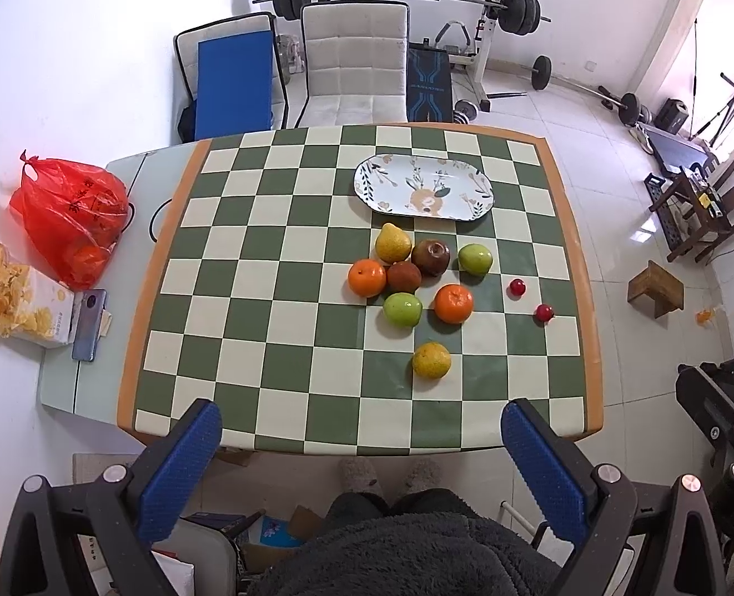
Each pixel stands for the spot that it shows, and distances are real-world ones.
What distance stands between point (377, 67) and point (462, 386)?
1.196 m

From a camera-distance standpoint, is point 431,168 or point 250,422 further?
point 431,168

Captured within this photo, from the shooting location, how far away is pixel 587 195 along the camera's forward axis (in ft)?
5.172

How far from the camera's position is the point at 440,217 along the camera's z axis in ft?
1.961

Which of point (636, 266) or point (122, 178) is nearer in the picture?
point (122, 178)

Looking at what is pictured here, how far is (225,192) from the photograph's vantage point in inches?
25.38

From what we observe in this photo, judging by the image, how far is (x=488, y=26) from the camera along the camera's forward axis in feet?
4.872

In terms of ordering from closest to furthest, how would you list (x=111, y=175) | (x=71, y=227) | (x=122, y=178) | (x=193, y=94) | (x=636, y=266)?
(x=71, y=227)
(x=111, y=175)
(x=122, y=178)
(x=193, y=94)
(x=636, y=266)

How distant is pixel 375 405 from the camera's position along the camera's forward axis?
49.4 centimetres

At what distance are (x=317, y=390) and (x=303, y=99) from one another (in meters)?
1.255

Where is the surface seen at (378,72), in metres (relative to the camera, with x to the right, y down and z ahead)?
(0.049, -0.879, 1.120)

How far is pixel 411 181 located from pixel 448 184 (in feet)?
0.248

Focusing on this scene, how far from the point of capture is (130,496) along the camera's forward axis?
0.060 m

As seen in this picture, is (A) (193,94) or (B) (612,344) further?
(B) (612,344)

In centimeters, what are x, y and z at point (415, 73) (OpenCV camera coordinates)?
(28.5, -130.2, 165.1)

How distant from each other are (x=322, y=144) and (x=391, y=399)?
1.797 feet

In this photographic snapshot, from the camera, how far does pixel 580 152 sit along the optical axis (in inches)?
67.64

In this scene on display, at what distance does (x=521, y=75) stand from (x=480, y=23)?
737 mm

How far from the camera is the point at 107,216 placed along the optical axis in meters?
0.544

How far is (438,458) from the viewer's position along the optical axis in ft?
3.598

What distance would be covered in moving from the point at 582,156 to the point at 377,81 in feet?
4.682

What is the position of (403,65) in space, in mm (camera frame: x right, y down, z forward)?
(147, -896, 1083)

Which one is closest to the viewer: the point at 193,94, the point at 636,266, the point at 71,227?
the point at 71,227
